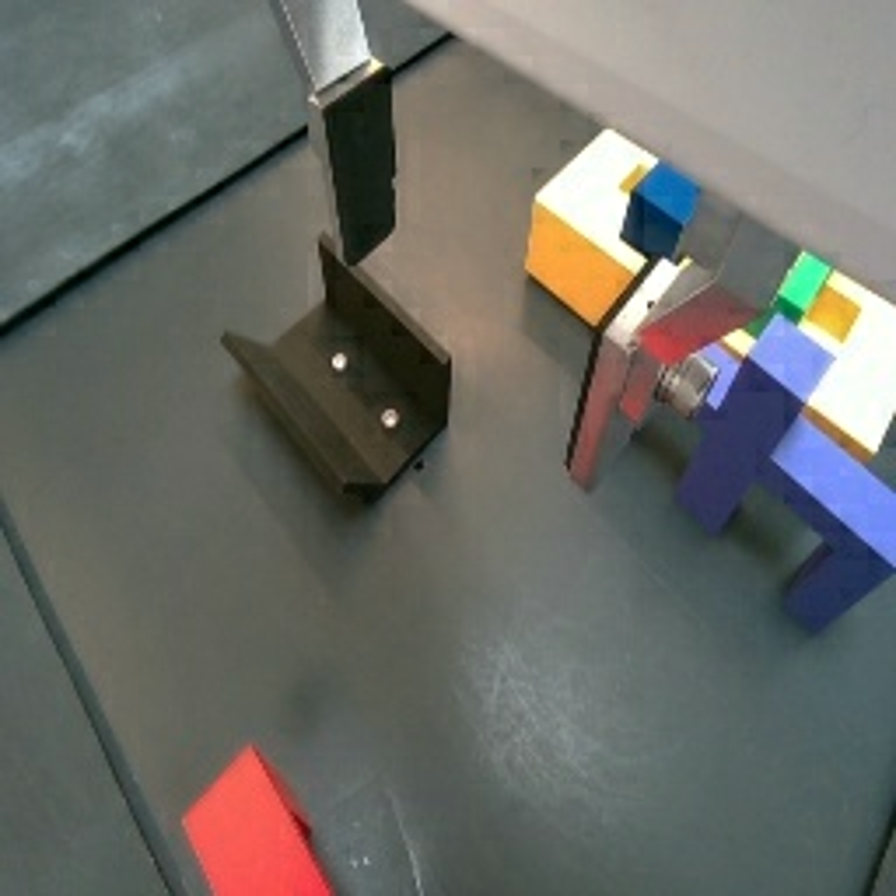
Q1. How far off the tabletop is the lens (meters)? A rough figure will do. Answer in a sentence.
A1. The lens's height over the tabletop is 0.29 meters.

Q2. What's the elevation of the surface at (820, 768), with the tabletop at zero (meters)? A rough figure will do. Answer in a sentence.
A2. Relative to the tabletop, the height of the surface at (820, 768) is 0.00 meters.

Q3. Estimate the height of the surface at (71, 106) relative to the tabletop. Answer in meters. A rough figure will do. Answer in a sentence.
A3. Measured up from the tabletop, the surface at (71, 106) is at 0.06 meters.

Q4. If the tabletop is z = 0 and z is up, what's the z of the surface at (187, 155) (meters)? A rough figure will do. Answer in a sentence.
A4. Measured up from the tabletop, the surface at (187, 155) is at 0.02 meters.

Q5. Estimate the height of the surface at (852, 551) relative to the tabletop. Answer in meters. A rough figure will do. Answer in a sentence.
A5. Measured up from the tabletop, the surface at (852, 551) is at 0.06 meters.

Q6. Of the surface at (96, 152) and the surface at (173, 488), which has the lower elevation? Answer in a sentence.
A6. The one that's lower is the surface at (173, 488).

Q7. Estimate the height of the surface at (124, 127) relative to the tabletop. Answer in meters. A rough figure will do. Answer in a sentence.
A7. Relative to the tabletop, the height of the surface at (124, 127) is 0.04 meters.

